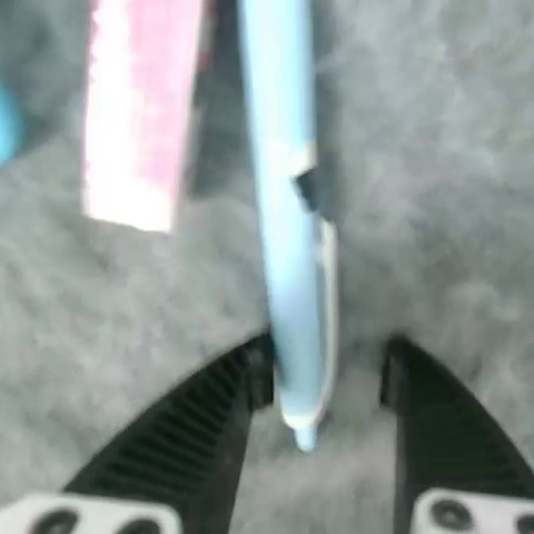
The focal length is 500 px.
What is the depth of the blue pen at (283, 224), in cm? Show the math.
True size ≈ 1.4 cm
Edges: (259, 227), (327, 219)
Size in pixels = √((327 - 259)² + (227 - 219)²) = 68 px
Distance = focal length · true size / size in pixels = 500 · 1.4 / 68 = 10.3 cm
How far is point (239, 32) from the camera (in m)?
0.088
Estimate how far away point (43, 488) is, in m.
0.142
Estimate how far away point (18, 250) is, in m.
0.112
